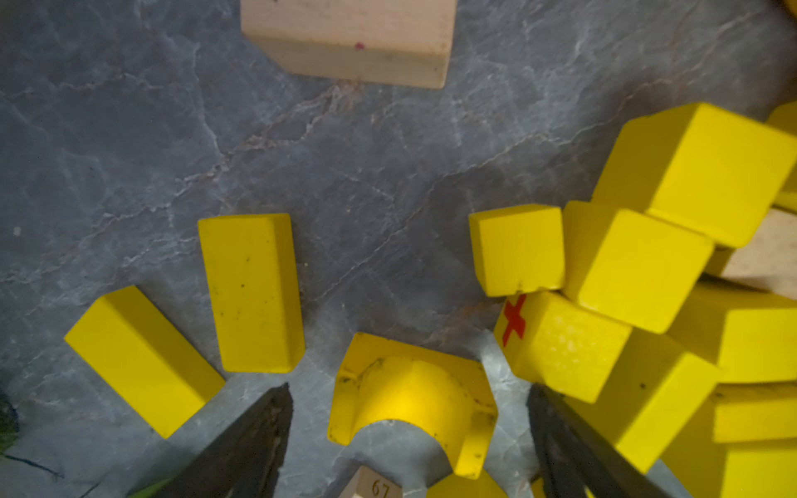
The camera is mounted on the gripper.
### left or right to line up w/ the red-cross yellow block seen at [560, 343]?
right

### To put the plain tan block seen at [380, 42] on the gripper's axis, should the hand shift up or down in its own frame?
up

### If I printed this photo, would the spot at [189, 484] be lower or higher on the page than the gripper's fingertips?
lower

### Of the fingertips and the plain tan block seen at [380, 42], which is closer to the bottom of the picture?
the fingertips

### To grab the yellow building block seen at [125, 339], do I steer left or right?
left

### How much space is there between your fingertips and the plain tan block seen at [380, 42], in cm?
10.4 cm

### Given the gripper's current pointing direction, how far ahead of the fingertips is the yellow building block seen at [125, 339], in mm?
28 mm

